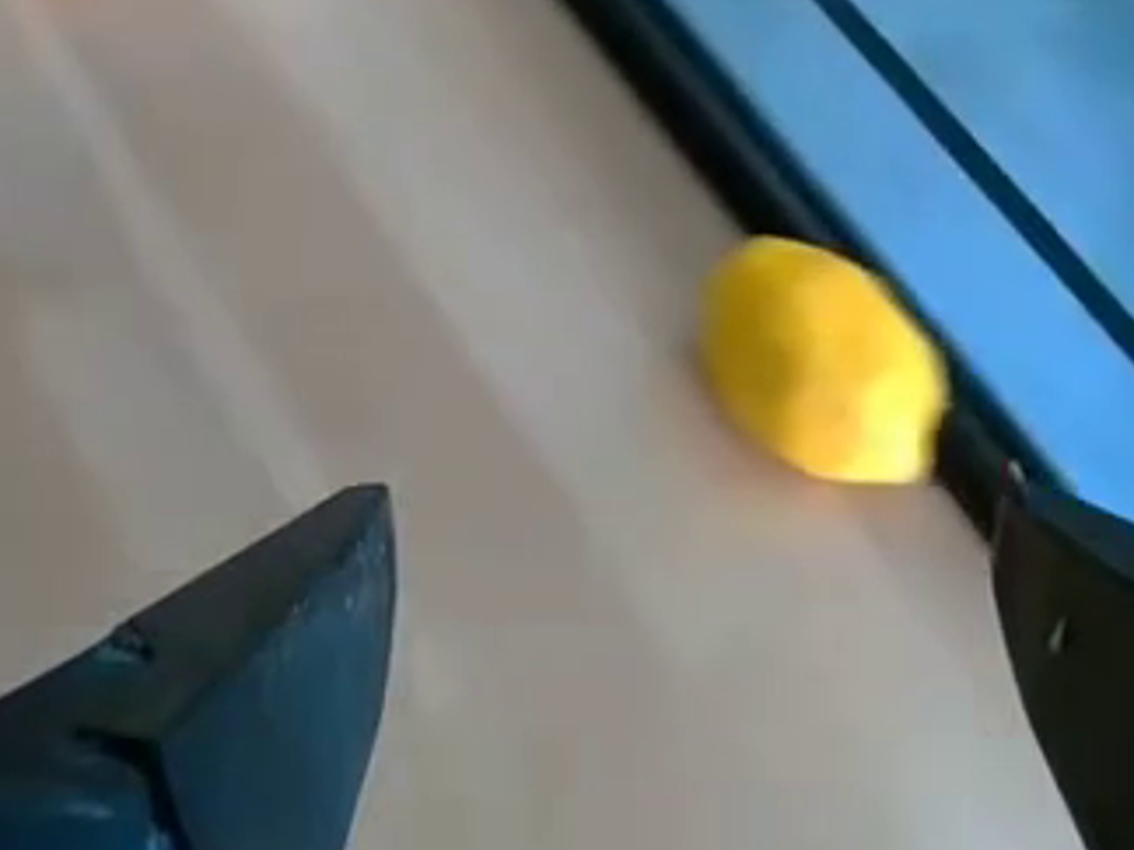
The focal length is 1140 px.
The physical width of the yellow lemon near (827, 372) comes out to 6.4 cm.
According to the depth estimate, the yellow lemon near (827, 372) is 27.6 cm from the camera.
